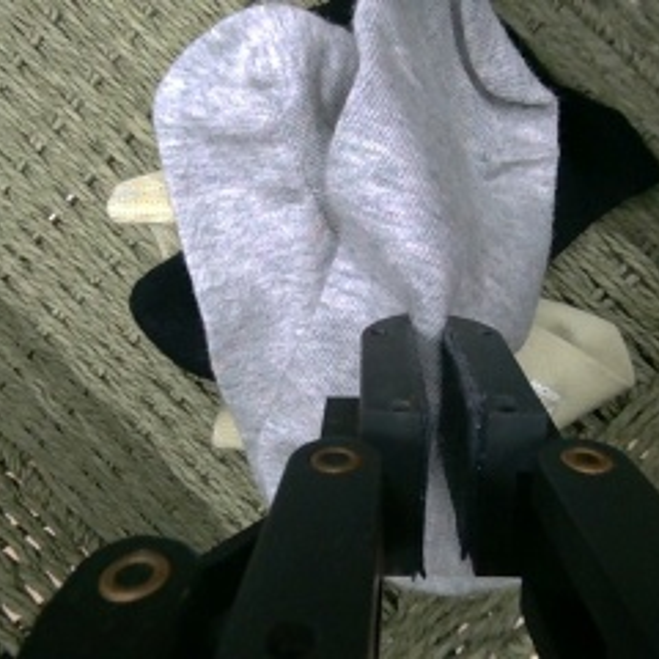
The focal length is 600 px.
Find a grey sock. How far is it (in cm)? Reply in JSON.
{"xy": [341, 193], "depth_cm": 11.8}
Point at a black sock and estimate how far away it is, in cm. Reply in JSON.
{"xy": [599, 152], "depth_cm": 18.3}
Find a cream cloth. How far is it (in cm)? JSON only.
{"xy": [575, 352], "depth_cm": 18.2}
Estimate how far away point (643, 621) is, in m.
0.048
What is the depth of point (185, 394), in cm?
21.2
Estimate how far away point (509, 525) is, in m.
0.080
